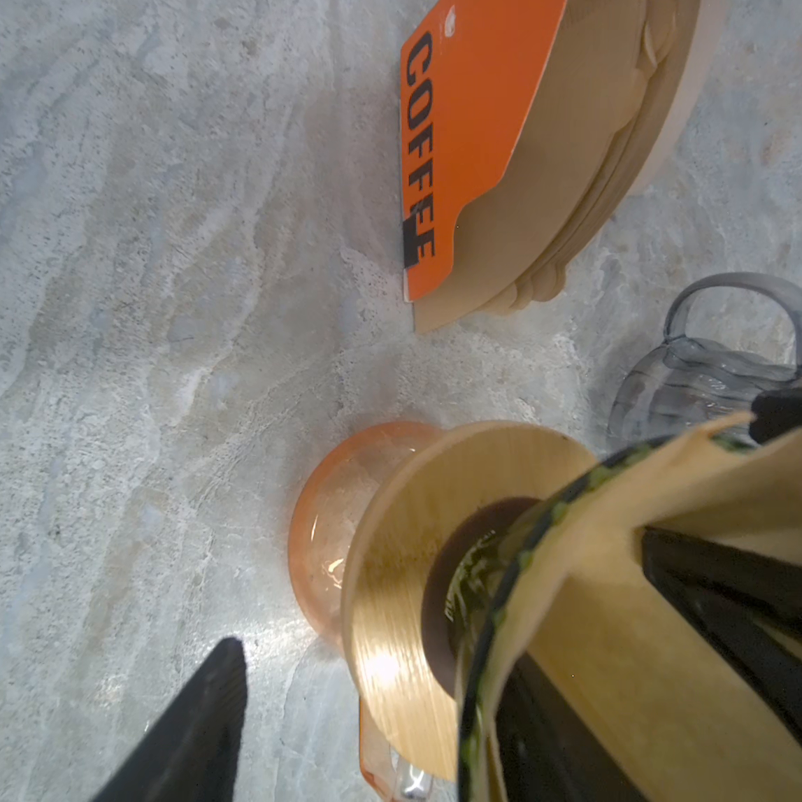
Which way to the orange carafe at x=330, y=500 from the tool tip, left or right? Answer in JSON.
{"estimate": "left"}
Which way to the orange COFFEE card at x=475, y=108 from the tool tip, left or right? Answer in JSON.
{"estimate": "right"}
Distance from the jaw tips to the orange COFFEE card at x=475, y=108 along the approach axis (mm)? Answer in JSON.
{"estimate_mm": 134}
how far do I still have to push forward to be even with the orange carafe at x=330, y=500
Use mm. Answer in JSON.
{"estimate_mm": 114}
